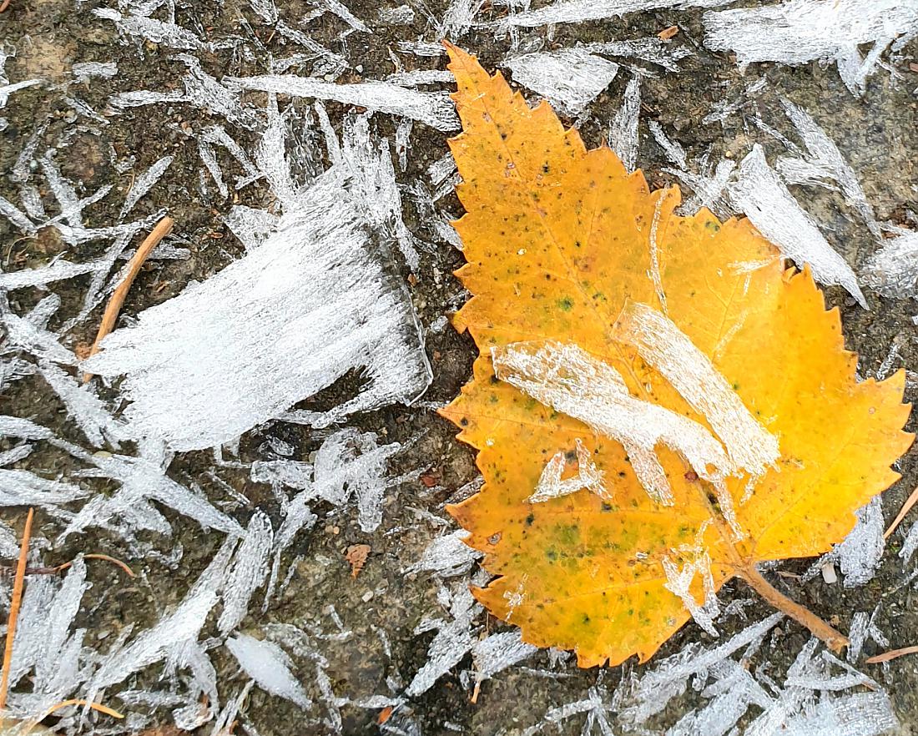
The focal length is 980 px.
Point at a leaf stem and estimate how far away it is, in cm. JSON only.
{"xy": [793, 609], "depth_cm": 8.5}
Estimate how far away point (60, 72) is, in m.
0.087
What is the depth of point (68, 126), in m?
0.086
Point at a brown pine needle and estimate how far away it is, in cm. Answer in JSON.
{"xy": [128, 281], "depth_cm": 8.6}
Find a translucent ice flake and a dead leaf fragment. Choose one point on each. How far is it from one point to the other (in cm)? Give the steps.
Translucent ice flake: pixel (273, 333), depth ~ 8.5 cm
Dead leaf fragment: pixel (616, 371), depth ~ 8.0 cm
Gap in the image plane ~ 2.9 cm
Depth gap = 8.5 - 8.0 = 0.5 cm
Straight-line distance = sqrt(gap in the image plane**2 + depth gap**2) = sqrt(2.9**2 + 0.5**2) = 2.9 cm
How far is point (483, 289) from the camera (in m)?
0.081
